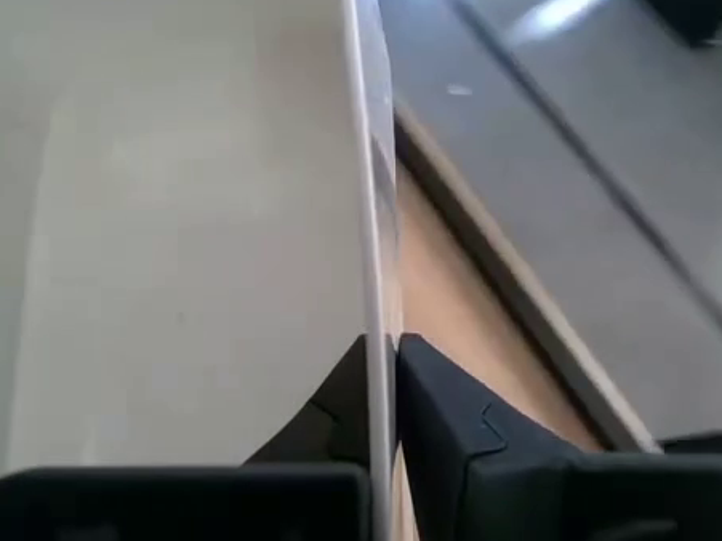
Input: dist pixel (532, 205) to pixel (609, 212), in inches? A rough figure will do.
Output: roughly 12 inches
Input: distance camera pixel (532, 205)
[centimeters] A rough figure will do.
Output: roughly 174 centimeters
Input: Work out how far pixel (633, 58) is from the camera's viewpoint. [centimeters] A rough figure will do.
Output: roughly 228 centimeters
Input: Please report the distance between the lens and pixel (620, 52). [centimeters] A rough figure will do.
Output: roughly 227 centimeters
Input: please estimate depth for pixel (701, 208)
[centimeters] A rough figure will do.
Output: roughly 195 centimeters
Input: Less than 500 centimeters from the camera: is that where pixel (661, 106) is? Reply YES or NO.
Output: YES
